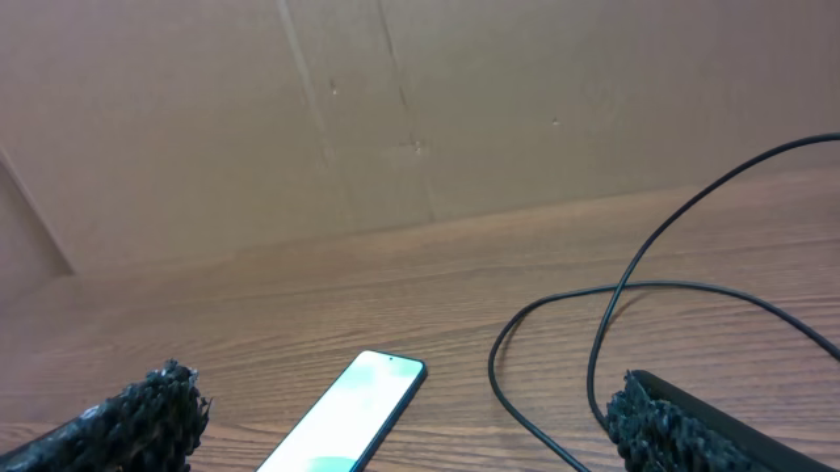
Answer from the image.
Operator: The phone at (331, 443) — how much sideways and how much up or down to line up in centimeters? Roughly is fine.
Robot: Translate 6 cm to the left and 20 cm down.
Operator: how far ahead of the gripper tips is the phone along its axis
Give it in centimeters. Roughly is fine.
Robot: That'd be 15 cm.
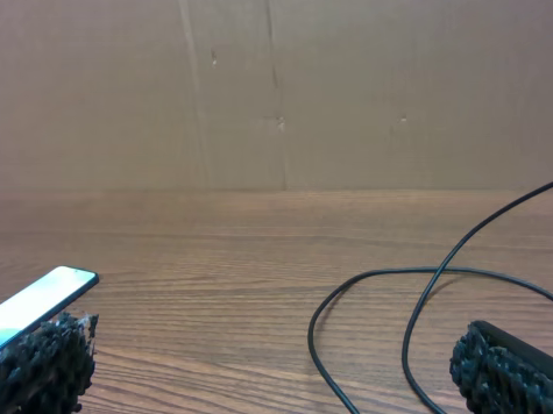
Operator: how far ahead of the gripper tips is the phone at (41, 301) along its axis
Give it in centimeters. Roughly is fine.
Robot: That'd be 27 cm.
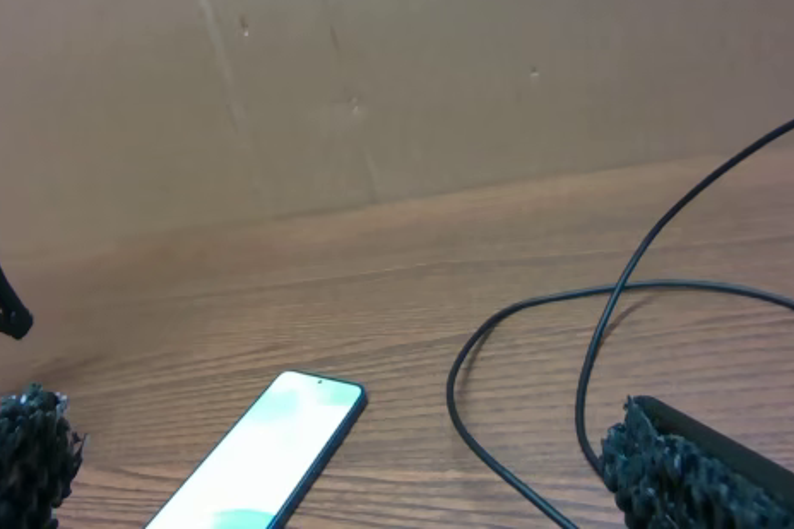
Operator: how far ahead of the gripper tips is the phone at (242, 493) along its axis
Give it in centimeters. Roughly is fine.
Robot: That'd be 15 cm.
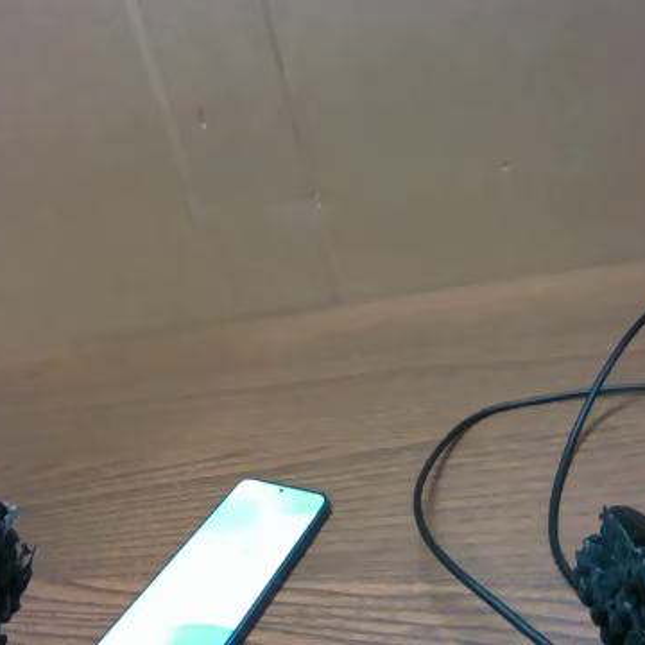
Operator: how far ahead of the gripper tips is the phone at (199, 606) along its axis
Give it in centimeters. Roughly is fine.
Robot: That'd be 15 cm.
